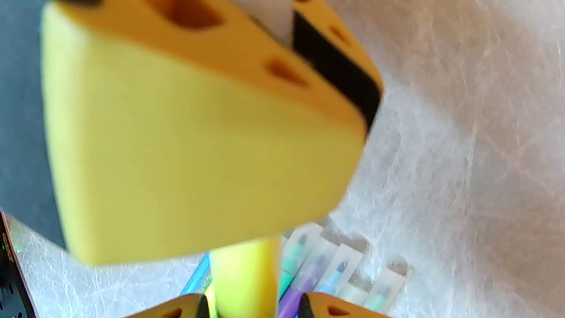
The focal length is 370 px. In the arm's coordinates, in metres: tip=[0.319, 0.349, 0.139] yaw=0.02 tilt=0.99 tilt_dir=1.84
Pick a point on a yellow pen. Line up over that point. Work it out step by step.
Yellow pen: at (246, 279)
Spot straight below the gripper: (252, 297)
Error right in the picture ≈ 0.006 m
Error up in the picture ≈ 0.005 m
Picture right, in the arm's axes = (cos(yaw), sin(yaw)) = (cos(0.02), sin(0.02)) = (1.000, 0.020)
Picture up, in the arm's axes = (-sin(yaw), cos(yaw)) = (-0.020, 1.000)
Move = error right × picture right + error up × picture up = 0.006 × (1.000, 0.020) + 0.005 × (-0.020, 1.000) = (0.006, 0.005) m
Target = tip + move = (0.319, 0.349) + (0.006, 0.005) = (0.325, 0.354) m
Length of the move = √(0.006² + 0.005²) = 0.008 m
Lined up before the move (within 0.02 m)? 0.008 < 0.02, so yes
